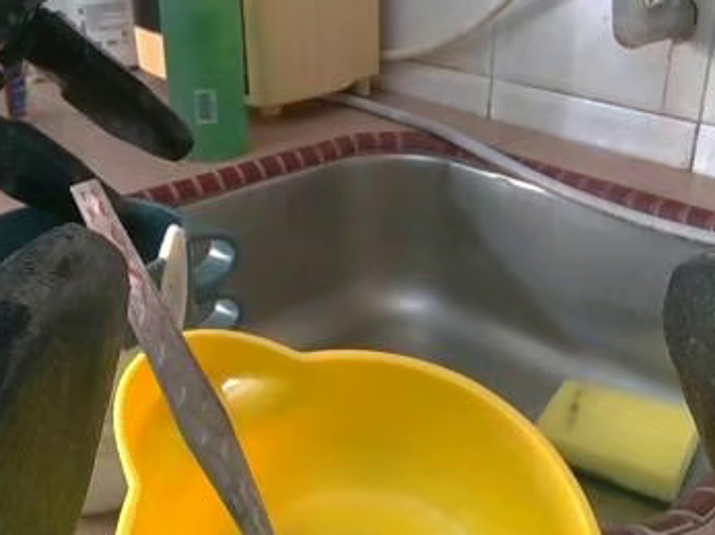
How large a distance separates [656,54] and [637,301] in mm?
188

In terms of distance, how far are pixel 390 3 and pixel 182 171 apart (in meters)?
0.298

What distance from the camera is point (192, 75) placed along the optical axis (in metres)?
0.613

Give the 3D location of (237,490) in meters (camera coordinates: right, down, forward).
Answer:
(-0.030, 0.056, 0.208)

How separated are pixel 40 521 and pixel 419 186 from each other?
62.7cm

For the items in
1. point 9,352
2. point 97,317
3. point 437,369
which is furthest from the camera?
point 437,369

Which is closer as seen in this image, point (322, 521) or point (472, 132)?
point (322, 521)

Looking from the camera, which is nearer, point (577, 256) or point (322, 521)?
point (322, 521)

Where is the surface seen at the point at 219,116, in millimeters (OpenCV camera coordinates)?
(-106, -117, 627)

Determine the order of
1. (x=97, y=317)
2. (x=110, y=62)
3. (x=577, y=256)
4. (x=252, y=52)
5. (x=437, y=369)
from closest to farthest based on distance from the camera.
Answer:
1. (x=97, y=317)
2. (x=437, y=369)
3. (x=110, y=62)
4. (x=577, y=256)
5. (x=252, y=52)

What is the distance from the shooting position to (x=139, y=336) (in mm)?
211

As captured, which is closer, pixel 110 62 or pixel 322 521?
pixel 322 521

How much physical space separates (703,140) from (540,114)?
0.467 feet

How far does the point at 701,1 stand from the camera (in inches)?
22.72

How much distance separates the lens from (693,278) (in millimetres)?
94

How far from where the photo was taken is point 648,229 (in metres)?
0.555

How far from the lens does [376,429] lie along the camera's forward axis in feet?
0.737

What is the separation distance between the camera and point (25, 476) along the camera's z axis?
0.230 feet

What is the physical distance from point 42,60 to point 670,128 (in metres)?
0.472

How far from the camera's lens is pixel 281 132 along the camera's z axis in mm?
704

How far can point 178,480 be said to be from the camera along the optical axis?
20.3 cm

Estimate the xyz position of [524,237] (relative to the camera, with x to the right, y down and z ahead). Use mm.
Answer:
(128, -24, 637)

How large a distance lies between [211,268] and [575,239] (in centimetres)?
36.5
